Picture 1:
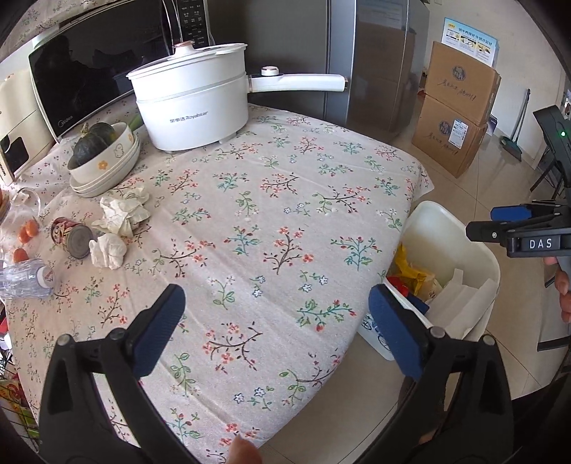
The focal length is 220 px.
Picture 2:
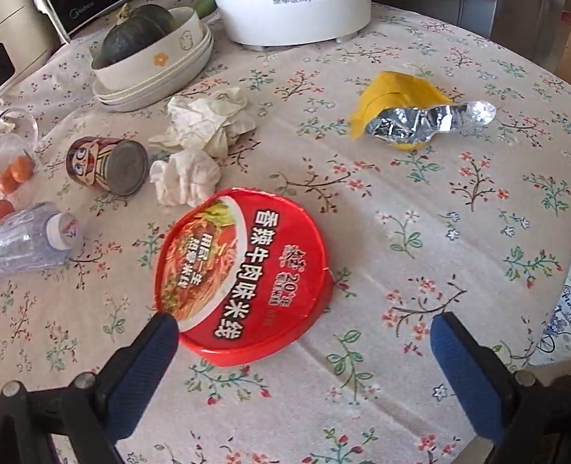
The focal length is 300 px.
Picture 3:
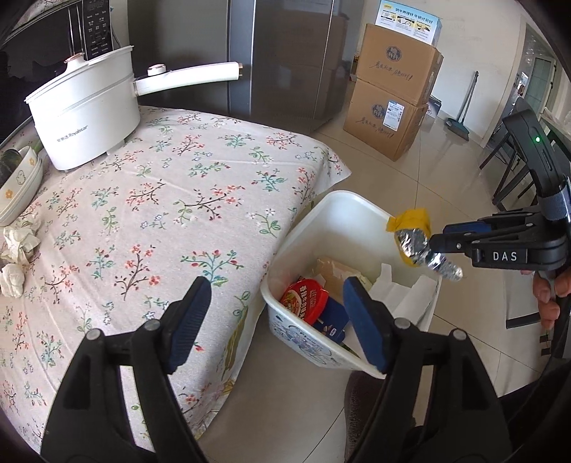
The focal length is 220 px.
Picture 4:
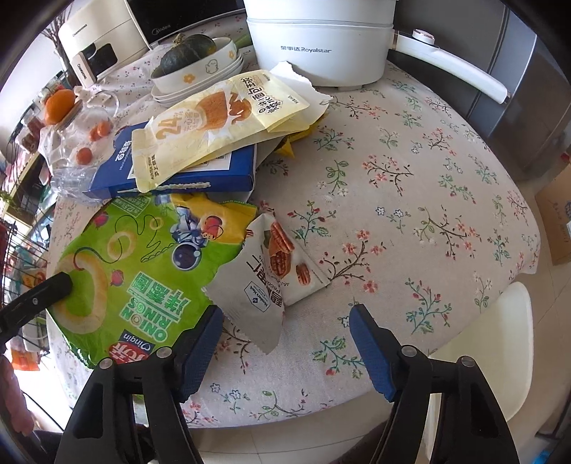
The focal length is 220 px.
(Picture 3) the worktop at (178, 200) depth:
0.23 meters
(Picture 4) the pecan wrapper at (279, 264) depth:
0.17 meters
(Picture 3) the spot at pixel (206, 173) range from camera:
0.27 meters
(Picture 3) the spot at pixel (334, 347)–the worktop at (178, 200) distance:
0.23 meters
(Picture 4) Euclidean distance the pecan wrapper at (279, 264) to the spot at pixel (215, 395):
0.13 meters
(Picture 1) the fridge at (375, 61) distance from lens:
0.43 meters
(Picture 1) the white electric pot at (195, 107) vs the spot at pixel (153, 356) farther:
The white electric pot at (195, 107)
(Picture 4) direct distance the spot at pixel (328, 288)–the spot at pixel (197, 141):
0.16 meters
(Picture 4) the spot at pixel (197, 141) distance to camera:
0.15 meters
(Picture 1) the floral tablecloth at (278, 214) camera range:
0.27 meters
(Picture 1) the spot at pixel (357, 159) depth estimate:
0.34 meters
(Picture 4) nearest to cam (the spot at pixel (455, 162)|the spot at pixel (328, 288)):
The spot at pixel (328, 288)
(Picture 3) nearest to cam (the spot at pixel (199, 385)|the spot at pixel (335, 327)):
The spot at pixel (199, 385)
